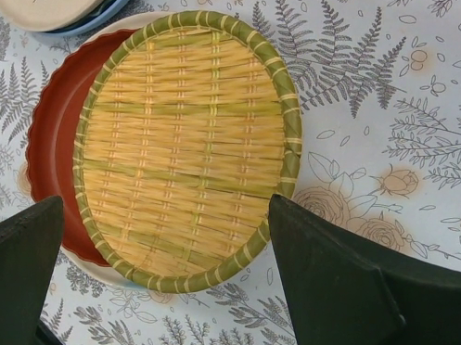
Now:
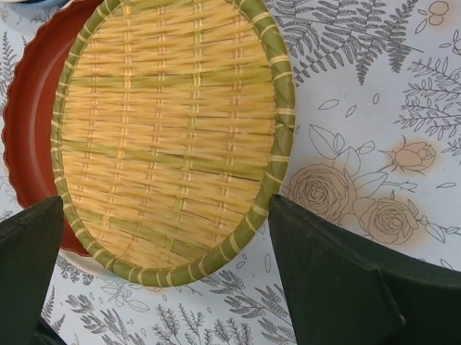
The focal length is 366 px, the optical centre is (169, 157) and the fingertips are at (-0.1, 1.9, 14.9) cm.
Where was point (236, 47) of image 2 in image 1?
[249, 84]
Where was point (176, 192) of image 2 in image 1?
[192, 208]
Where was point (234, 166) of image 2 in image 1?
[246, 186]
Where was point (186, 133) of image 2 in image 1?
[203, 156]
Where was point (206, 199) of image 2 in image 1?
[221, 215]
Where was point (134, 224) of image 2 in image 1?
[151, 237]
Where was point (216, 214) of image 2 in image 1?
[230, 227]
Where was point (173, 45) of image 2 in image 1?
[192, 79]
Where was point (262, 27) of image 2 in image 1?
[274, 69]
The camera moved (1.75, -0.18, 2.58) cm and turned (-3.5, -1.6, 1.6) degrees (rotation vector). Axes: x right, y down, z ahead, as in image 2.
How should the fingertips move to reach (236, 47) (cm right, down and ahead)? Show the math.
Same point in image 1: (249, 84)
Lens distortion: small
Without the rotation = (249, 84) rotated by (3.5, 1.6, -1.6) degrees = (259, 57)
Shift in x = 259 - 236 = 23 px
Pixels from centre = 259 - 169 = 90 px
Depth = (focal length * move right - pixels from centre * move ahead) / shift = (366 * 1.75 - 90 * 2.58) / 23 = (640.5 - 232.2) / 23 = 408.3 / 23 = 17.8 cm
Right of the camera = (x - centre x) * depth / focal length = (236 - 169) * 17.8 / 366 = 3.3 cm
Down from the camera = (y - centre y) * depth / focal length = (47 - 157) * 17.8 / 366 = -5.3 cm
From the fingertips = (right, down, depth) - fingertips = (3.3, -5.3, 17.8) - (-0.1, 1.9, 14.9) = (3.4, -7.2, 2.9) cm
Would the fingertips close on that exact spot? no
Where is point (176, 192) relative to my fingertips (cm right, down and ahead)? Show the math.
Same point in image 1: (192, 208)
Lens distortion: small
Without the rotation = (192, 208) rotated by (3.5, 1.6, -1.6) degrees = (203, 185)
Shift in x = 203 - 176 = 27 px
Pixels from centre = 203 - 169 = 34 px
Depth = (focal length * move right - pixels from centre * move ahead) / shift = (366 * 1.75 - 34 * 2.58) / 27 = (640.5 - 87.72) / 27 = 552.78 / 27 = 20.5 cm
Right of the camera = (x - centre x) * depth / focal length = (176 - 169) * 20.5 / 366 = 0.4 cm
Down from the camera = (y - centre y) * depth / focal length = (192 - 157) * 20.5 / 366 = 2.0 cm
From the fingertips = (right, down, depth) - fingertips = (0.4, 2.0, 20.5) - (-0.1, 1.9, 14.9) = (0.5, 0.1, 5.6) cm
Would the fingertips close on that exact spot? no
